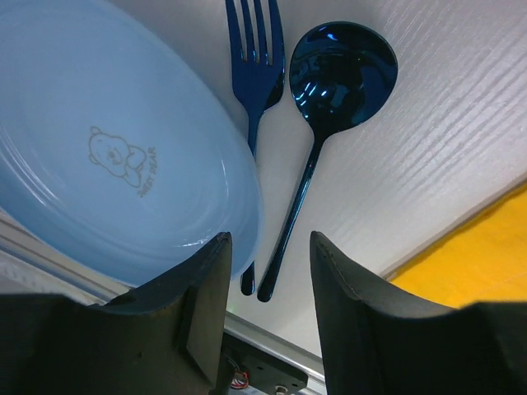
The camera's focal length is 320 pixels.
> Of the two sideways gaps around the plate at (99,156), is the gap to the left border the smaller one?
Yes.
> If the plate at (99,156) were shoved to the right across the picture, would it head toward the edge or the middle?
The middle.
